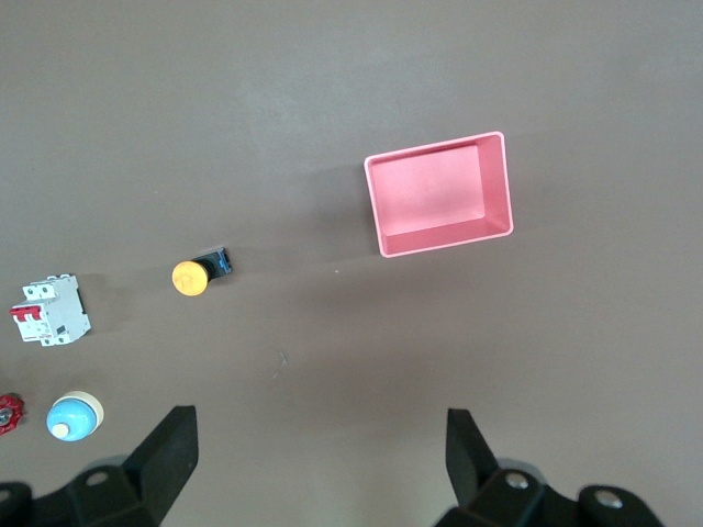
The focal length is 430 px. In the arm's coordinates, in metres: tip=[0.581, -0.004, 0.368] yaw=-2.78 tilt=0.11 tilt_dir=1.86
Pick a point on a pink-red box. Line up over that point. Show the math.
Pink-red box: at (438, 194)
Spot straight below the gripper: (344, 245)
Error right in the image ≈ 0.114 m
Error up in the image ≈ 0.062 m
Image right, in the arm's axes = (cos(yaw), sin(yaw)) = (cos(-2.78), sin(-2.78)) = (-0.935, -0.354)
Image up, in the arm's axes = (-sin(yaw), cos(yaw)) = (0.354, -0.935)
Move = error right × image right + error up × image up = 0.114 × (-0.935, -0.354) + 0.062 × (0.354, -0.935) = (-0.085, -0.098) m
New position = tip + move = (0.581, -0.004) + (-0.085, -0.098) = (0.496, -0.102) m
Distance to move = √((-0.085)² + (-0.098)²) = 0.130 m
Already lined up (within 0.02 m)? 0.130 ≥ 0.02, so no
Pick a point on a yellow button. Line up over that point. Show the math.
Yellow button: at (192, 275)
Spot straight below the gripper: (344, 245)
Error right in the image ≈ -0.162 m
Error up in the image ≈ -0.015 m
Image right, in the arm's axes = (cos(yaw), sin(yaw)) = (cos(-2.78), sin(-2.78)) = (-0.935, -0.354)
Image up, in the arm's axes = (-sin(yaw), cos(yaw)) = (0.354, -0.935)
Move = error right × image right + error up × image up = -0.162 × (-0.935, -0.354) + (-0.015) × (0.354, -0.935) = (0.146, 0.071) m
New position = tip + move = (0.581, -0.004) + (0.146, 0.071) = (0.727, 0.067) m
Distance to move = √(0.146² + 0.071²) = 0.162 m
Already lined up (within 0.02 m)? 0.162 ≥ 0.02, so no
